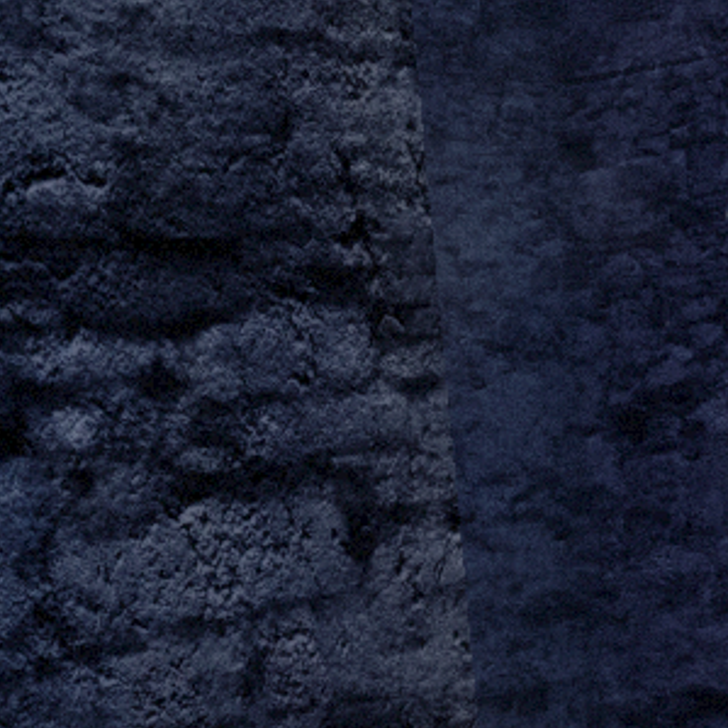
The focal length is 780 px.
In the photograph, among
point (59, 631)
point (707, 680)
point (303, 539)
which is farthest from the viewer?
point (707, 680)

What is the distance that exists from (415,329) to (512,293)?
2.94 meters

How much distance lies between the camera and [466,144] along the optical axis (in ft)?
14.3

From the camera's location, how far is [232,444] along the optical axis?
1368mm

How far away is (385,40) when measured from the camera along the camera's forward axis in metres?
1.55

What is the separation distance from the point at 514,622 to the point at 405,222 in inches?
125

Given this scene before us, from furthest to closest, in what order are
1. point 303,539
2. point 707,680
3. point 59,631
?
point 707,680
point 303,539
point 59,631

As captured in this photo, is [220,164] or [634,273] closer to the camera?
[220,164]

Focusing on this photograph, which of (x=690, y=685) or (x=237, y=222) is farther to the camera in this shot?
(x=690, y=685)

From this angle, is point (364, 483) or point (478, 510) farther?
point (478, 510)

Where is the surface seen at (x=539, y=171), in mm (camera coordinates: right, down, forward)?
(979, -1020, 4462)

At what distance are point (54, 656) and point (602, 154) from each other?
13.3ft

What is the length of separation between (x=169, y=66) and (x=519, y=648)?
3581 mm

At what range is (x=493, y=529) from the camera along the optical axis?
413 centimetres

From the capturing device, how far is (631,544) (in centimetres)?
420

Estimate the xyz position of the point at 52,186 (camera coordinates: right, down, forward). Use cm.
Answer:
(-49, -27, 134)

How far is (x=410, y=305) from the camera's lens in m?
1.50

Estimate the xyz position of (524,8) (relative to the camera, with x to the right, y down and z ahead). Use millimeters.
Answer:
(890, -1875, 4544)

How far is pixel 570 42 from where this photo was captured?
4548 mm

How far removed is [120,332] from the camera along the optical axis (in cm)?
134

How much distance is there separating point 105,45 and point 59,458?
67 cm

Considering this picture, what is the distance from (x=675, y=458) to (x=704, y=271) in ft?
3.34

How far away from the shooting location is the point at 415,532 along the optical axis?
1.45 m
